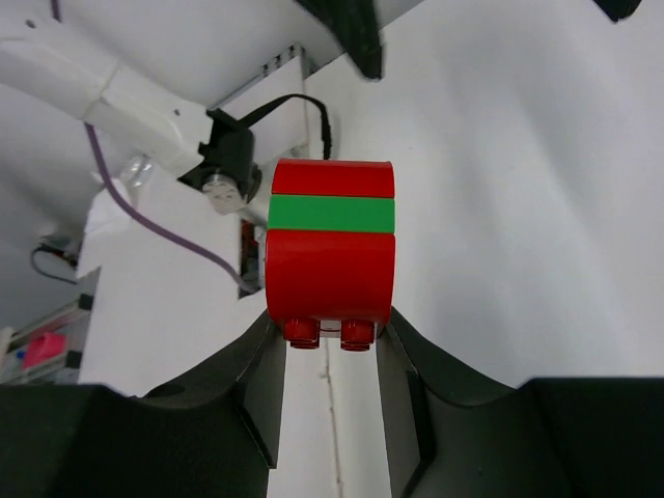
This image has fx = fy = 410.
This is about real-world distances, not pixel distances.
How much is the distance from the point at <517, 222> to the point at <302, 470>? A rough figure will do.
0.32 m.
What is the depth value of the point at <229, 256>? A rough figure will do.
0.58 m.
please estimate depth for the point at <257, 365>
A rough figure will do.
0.09 m.
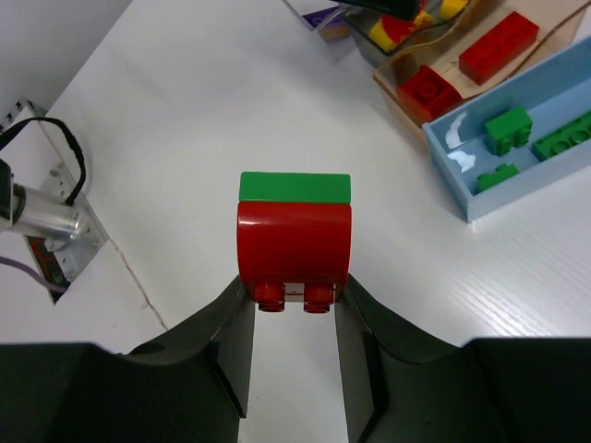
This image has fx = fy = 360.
How much is the distance from the point at <305, 387> to the point at <430, 35>? A rough figure will do.
0.37 m.
What is the depth value of the point at <290, 332>? A rough figure will do.
0.37 m.
please estimate depth for the point at <272, 398>
A rough figure will do.
0.37 m.
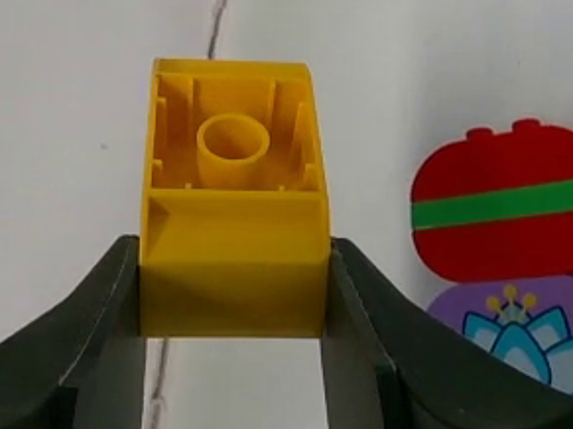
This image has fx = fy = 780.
How much is the distance from the point at <134, 119> to the point at <280, 219>? A rough figure will do.
0.27 m.
What is the depth value of the point at <538, 99>? A rough figure will do.
0.28 m.
please estimate depth for the point at <28, 266>
A rough figure will do.
0.41 m.
